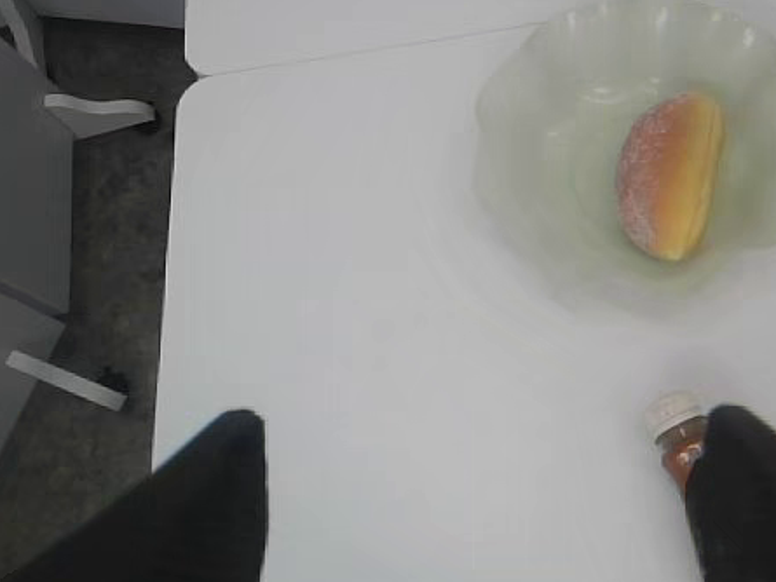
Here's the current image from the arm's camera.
| the bread approach depth from the gripper tips | 41.7 centimetres. |
| the bread horizontal side vs hand | Right. |
| tool tip to the white cap along axis | 32.4 centimetres. |
| the white cap left-right offset from the fingertips | Right: 11.7 centimetres. |
